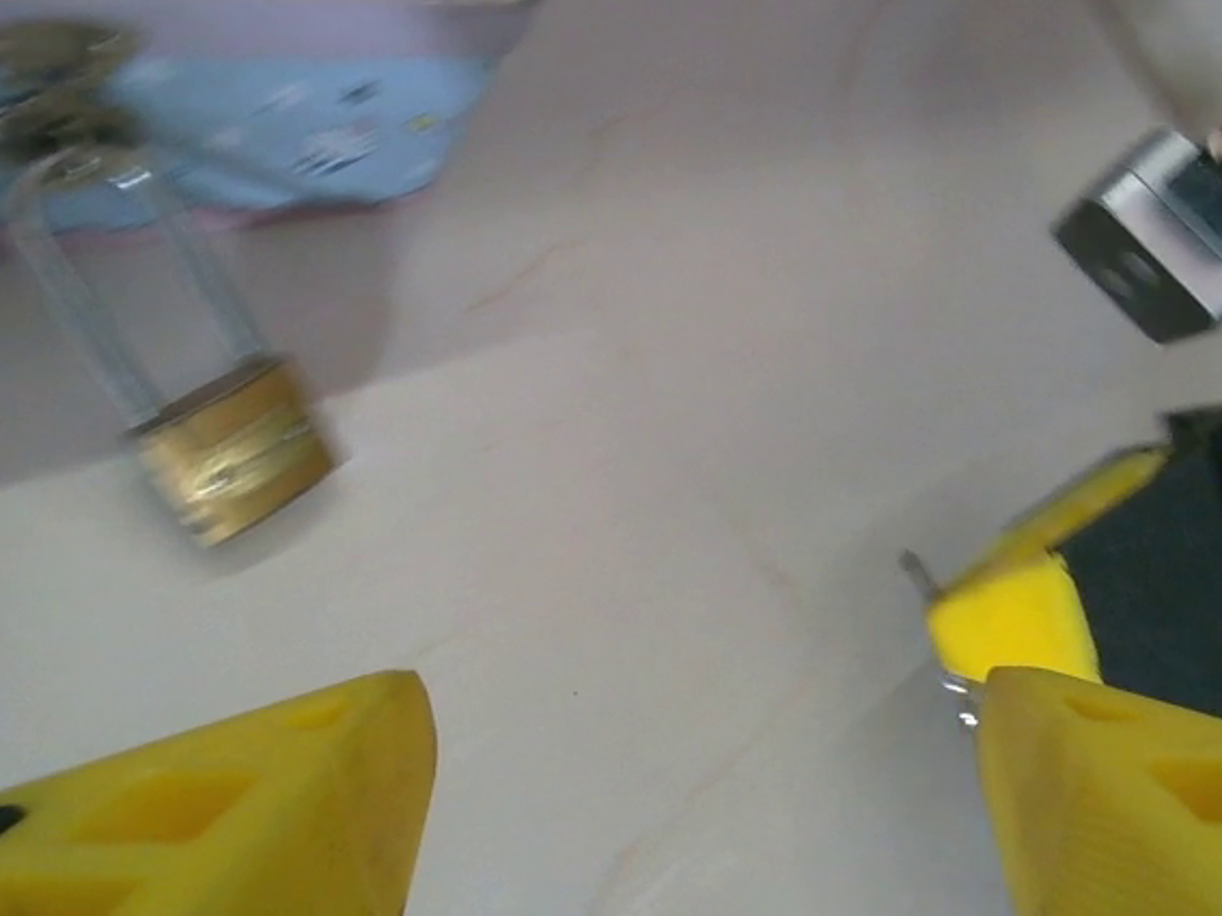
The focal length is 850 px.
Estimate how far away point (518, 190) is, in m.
0.24
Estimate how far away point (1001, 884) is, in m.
0.24
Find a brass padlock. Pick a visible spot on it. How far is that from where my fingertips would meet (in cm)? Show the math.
Where the fingertips would meet: pixel (706, 708), depth: about 9.3 cm
Brass padlock: pixel (231, 451), depth: about 15.8 cm
Forward = object depth - fingertip depth = 15.8 - 9.3 = 6.5 cm
Right of the fingertips: about -8.8 cm
Down from the fingertips: about -2.4 cm
Distance = sqrt(forward^2 + right^2 + down^2) = sqrt(6.5^2 + (-8.8)^2 + (-2.4)^2) = 11.2 cm
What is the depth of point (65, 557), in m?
0.15
